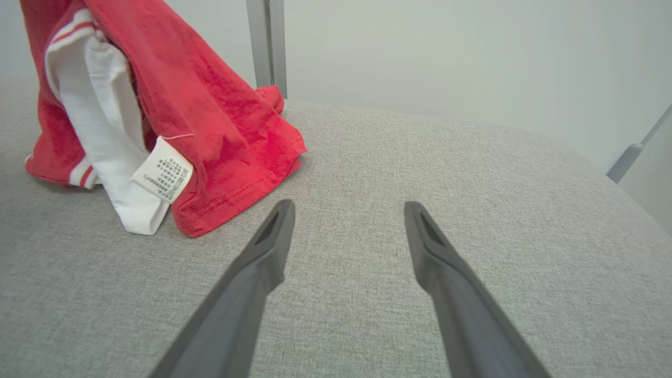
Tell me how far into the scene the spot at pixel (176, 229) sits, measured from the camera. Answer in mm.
It's roughly 193 mm from the lens.
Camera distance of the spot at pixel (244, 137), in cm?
About 23.4 cm from the camera.
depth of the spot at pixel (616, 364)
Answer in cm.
Looks like 15.2 cm.
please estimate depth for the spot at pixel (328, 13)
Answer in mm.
About 576 mm from the camera.
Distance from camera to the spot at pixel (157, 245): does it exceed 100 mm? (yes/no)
Yes.
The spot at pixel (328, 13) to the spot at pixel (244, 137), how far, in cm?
Straight line: 47.8 cm.
